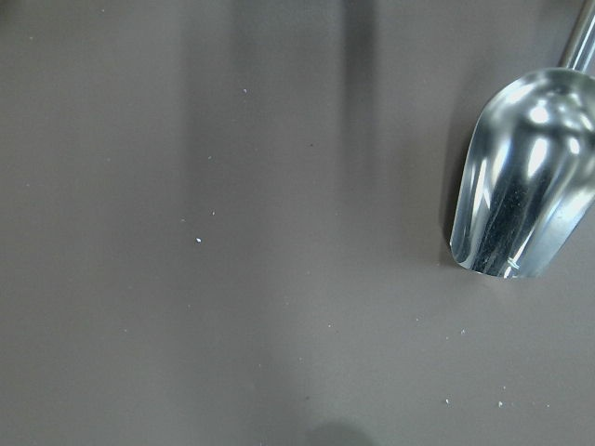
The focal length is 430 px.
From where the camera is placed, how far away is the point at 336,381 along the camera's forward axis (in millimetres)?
330

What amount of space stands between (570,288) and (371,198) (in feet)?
0.544

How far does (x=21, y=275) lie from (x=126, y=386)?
11.9 cm

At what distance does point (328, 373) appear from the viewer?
0.330 metres

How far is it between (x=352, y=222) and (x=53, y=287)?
0.236m

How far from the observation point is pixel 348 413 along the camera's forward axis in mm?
331

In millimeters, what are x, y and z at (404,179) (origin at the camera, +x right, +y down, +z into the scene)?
(80, -32, 325)

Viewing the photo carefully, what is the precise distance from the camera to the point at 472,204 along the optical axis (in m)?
0.306

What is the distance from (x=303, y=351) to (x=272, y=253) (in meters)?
0.079

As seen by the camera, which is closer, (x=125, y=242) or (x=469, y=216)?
(x=469, y=216)

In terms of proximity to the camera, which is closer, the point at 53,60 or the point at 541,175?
the point at 541,175

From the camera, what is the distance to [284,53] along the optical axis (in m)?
0.324

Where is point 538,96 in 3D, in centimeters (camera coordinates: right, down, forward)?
(16.3, -8.5, 29.1)

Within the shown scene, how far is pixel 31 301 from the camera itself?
33.3 cm

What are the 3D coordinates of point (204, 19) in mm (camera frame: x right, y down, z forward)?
(-71, -152, 324)

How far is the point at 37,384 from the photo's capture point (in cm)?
33.4

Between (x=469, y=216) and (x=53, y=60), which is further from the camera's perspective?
(x=53, y=60)

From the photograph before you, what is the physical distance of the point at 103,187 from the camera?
0.329 m

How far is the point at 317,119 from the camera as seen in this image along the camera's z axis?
32.5 cm

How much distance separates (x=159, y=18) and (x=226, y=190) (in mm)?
140

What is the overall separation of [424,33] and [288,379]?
28.1 cm
